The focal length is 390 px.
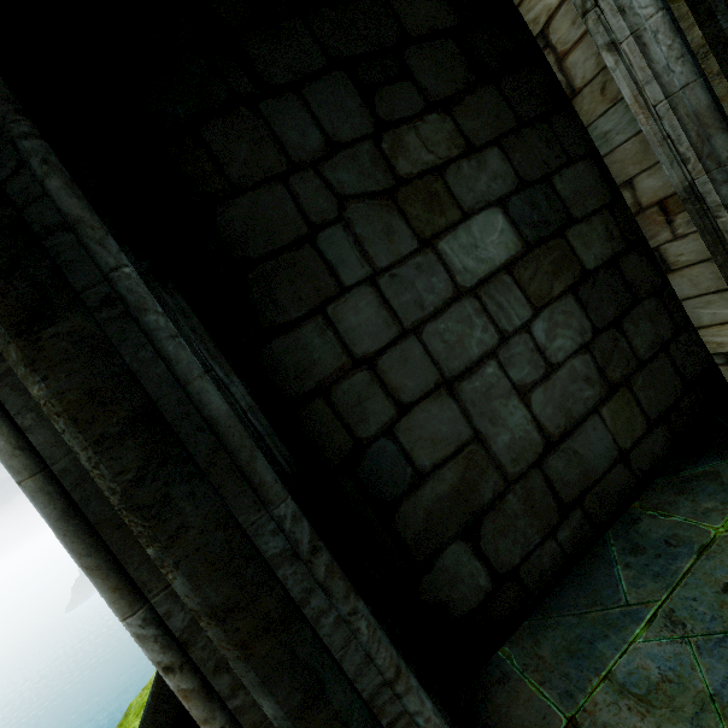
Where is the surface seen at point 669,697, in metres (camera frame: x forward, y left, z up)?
(1.52, -1.22, -1.33)

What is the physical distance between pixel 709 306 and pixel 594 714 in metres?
2.58

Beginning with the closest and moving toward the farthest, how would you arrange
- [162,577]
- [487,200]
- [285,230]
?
[162,577] → [285,230] → [487,200]

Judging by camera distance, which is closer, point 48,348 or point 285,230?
point 48,348

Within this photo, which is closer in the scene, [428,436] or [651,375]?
[428,436]

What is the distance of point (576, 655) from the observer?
186cm

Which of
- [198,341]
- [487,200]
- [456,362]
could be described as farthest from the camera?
[487,200]

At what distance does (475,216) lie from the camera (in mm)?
2352

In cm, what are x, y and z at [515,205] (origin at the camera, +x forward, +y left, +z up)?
(245, -97, 101)

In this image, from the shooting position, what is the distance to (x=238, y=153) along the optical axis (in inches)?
78.7

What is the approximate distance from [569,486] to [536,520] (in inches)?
12.3

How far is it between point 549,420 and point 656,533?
2.77 ft

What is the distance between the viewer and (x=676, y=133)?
7.42 ft

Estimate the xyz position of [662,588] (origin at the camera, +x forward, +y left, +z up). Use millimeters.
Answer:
(1899, -1491, -1121)

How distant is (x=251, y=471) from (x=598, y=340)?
235 cm

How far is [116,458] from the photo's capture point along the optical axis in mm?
1098

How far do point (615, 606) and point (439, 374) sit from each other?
1.48 metres

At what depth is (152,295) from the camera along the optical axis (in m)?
1.28

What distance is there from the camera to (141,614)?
1.15 meters

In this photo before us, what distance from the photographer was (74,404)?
1.08 meters

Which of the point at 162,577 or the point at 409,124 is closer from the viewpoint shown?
the point at 162,577

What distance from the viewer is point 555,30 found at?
8.21 feet

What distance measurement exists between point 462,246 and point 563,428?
129 cm
